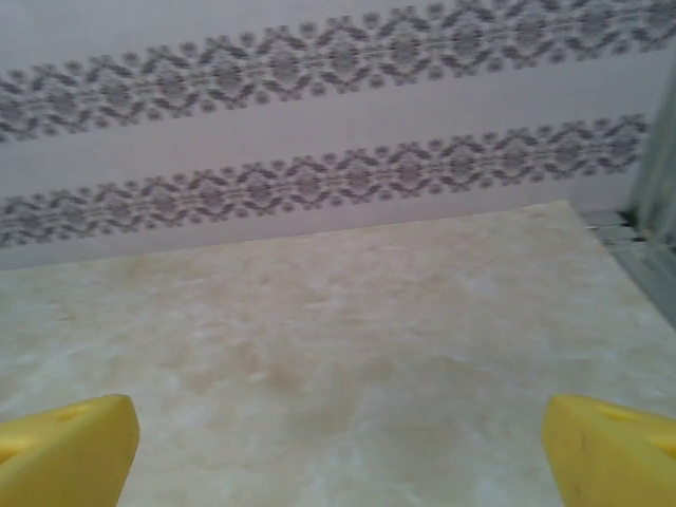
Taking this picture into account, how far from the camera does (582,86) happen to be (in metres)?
0.423

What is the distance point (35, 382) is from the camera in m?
0.387

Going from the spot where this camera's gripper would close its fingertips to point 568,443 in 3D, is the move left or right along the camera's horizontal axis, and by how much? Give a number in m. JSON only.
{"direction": "right", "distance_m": 0.046}

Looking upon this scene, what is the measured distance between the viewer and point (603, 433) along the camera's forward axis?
7.3 centimetres

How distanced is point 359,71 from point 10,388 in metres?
0.452

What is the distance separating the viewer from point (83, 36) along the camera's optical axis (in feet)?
1.281

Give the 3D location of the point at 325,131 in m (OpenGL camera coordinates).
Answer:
(-0.014, 0.137, -0.452)

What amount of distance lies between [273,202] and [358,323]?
0.193 meters

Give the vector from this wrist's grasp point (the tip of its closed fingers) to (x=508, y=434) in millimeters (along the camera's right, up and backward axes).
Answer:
(123, -93, -206)

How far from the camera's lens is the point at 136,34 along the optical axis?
0.390 m

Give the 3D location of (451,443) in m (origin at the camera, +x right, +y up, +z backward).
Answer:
(0.082, -0.134, -0.300)

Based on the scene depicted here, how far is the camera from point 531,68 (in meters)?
0.412

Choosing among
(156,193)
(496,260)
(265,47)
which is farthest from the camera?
(156,193)

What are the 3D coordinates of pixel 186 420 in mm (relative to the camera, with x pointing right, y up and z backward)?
(-125, -134, -338)

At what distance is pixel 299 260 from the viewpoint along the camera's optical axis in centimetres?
49.0

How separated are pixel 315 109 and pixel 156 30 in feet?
0.543

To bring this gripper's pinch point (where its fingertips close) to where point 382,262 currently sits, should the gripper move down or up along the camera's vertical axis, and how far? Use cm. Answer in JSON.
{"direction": "up", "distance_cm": 3.0}

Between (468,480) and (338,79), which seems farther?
(338,79)

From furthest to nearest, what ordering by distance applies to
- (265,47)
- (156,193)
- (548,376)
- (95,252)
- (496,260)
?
1. (95,252)
2. (156,193)
3. (496,260)
4. (265,47)
5. (548,376)

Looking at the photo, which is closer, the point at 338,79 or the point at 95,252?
the point at 338,79

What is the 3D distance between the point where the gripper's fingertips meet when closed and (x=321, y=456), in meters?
0.237

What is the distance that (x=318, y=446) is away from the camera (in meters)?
0.309

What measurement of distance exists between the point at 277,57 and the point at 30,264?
0.441 m

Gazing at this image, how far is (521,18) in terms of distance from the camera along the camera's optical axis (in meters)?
0.385

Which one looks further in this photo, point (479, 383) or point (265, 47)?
point (265, 47)

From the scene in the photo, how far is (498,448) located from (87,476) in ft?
0.935

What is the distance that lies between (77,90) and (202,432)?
36.0cm
